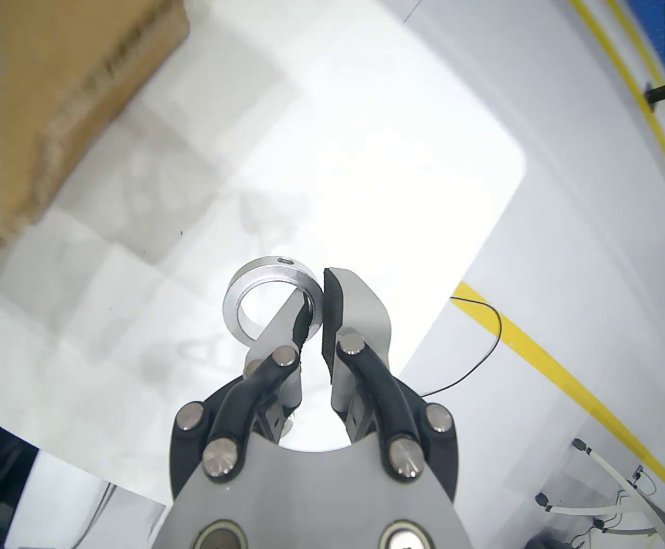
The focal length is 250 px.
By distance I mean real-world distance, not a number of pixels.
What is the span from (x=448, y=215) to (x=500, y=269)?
1.008 m

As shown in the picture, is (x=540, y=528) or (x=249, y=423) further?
(x=540, y=528)

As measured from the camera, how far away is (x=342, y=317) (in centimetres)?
9.1

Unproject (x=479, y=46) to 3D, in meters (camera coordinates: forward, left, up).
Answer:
(0.991, -0.674, 1.004)

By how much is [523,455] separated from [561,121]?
1.656 meters

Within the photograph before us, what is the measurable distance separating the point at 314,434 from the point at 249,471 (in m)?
0.269

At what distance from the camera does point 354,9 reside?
0.800ft

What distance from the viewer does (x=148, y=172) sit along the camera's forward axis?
0.743 ft

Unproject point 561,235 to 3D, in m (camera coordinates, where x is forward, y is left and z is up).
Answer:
(1.171, -1.166, 0.204)

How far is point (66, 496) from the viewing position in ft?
1.485

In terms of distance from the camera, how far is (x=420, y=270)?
290 millimetres

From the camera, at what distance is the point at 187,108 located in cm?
22.7

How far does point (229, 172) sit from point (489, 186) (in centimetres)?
29.8

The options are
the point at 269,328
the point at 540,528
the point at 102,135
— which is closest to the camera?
the point at 269,328

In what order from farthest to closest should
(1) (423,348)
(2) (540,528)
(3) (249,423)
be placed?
(2) (540,528) > (1) (423,348) > (3) (249,423)

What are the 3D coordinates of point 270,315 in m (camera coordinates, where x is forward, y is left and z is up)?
(0.262, 0.056, -0.042)

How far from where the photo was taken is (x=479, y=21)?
0.981 metres

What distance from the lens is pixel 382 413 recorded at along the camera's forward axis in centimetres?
6.7

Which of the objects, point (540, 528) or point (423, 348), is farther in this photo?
point (540, 528)

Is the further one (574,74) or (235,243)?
(574,74)

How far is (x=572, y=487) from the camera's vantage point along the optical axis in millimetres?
1334

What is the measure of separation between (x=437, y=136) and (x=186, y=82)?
26.3 cm

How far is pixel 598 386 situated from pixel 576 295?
596mm
